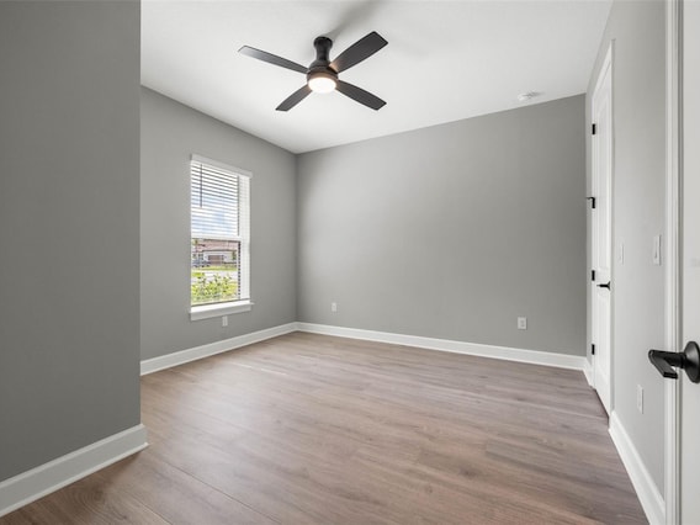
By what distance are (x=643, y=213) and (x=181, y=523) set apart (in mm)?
2513

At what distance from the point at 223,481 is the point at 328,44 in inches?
114

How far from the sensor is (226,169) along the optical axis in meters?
4.00

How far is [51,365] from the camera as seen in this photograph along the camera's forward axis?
1.53 meters

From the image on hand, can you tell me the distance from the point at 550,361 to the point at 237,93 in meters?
4.29

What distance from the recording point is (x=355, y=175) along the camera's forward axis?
4.71 metres

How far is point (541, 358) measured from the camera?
3530mm

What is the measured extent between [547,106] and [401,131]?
165cm

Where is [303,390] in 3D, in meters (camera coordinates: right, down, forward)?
(-0.41, 1.11, 2.79)

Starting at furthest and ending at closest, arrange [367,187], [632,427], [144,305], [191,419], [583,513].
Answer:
[367,187] > [144,305] > [191,419] > [632,427] > [583,513]

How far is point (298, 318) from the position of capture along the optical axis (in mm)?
5198

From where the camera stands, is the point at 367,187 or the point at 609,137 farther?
the point at 367,187

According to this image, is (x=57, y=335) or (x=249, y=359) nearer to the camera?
(x=57, y=335)

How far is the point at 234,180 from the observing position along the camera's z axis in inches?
166

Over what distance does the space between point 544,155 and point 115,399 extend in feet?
14.0

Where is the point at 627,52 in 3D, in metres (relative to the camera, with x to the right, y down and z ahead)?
(1.53, -1.16, 1.83)

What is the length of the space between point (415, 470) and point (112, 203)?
2.20 metres

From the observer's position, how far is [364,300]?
4.62 m

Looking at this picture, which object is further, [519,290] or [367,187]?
[367,187]

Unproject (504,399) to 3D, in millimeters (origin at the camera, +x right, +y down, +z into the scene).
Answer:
(1233, 1100, 2628)

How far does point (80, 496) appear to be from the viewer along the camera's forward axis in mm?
1484

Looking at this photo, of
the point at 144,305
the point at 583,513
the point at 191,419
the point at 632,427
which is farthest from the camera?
the point at 144,305

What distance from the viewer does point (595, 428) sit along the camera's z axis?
86.0 inches
